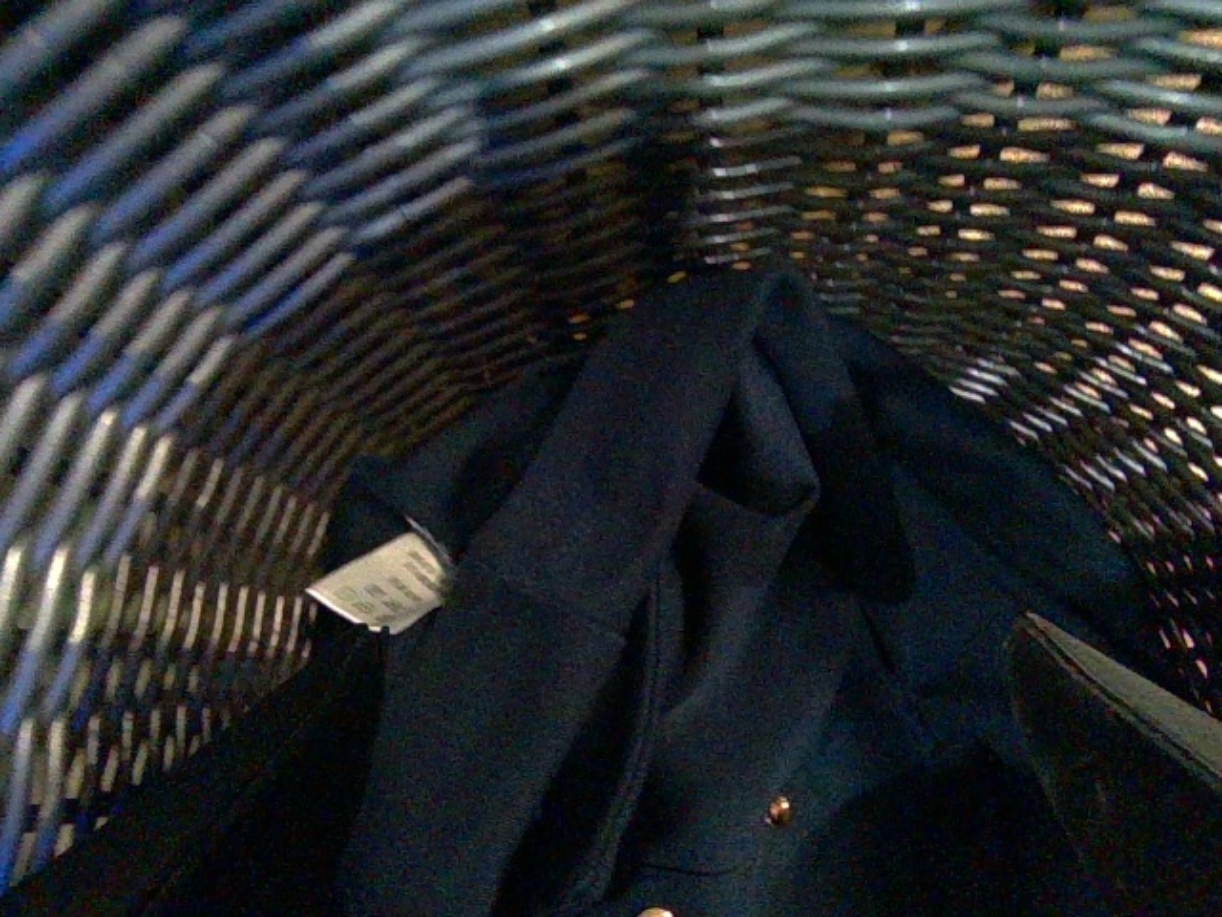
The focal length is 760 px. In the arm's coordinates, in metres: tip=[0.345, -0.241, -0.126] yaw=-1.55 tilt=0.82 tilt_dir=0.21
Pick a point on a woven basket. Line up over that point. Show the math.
Woven basket: at (210, 308)
Where the gripper would land: (714, 659)
Gap right in the image ~ -0.093 m
Gap up in the image ~ 0.064 m
Image right, in the arm's axes = (cos(yaw), sin(yaw)) = (cos(-1.55), sin(-1.55)) = (0.021, -1.000)
Image up, in the arm's axes = (-sin(yaw), cos(yaw)) = (1.000, 0.021)
Move = gap right * image right + gap up * image up = -0.093 * (0.021, -1.000) + 0.064 * (1.000, 0.021) = (0.062, 0.094) m
Goal = tip + move = (0.345, -0.241) + (0.062, 0.094) = (0.407, -0.147) m
Distance to move = sqrt(0.062**2 + 0.094**2) = 0.113 m
Lined up already (within 0.02 m)? 0.113 >= 0.02, so no
